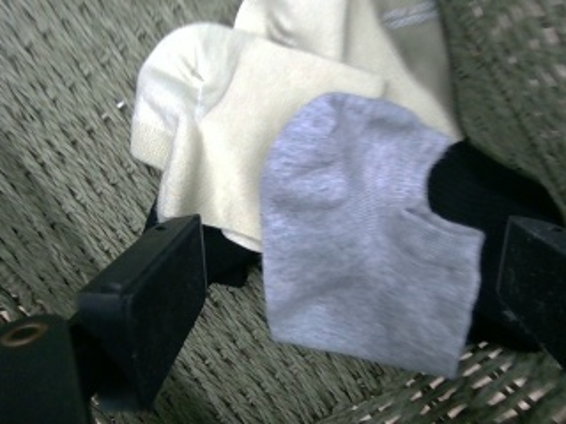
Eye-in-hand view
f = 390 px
What's the depth of point (515, 75) in this frame? Roughly is fine. Answer: 157mm
what depth is point (266, 387) at
Roughly is fine. Answer: 199mm
Give me the range from the camera to point (234, 85). Roughly is fine. Answer: 156mm
Which one is closer up, point (561, 334) or point (349, 407)? Answer: point (561, 334)
Please tell me the depth of point (198, 136) as seen from the camera. Roughly is fine. Answer: 155mm
At what distance from the camera does point (211, 131) appear? Roughly is fine. Answer: 155mm
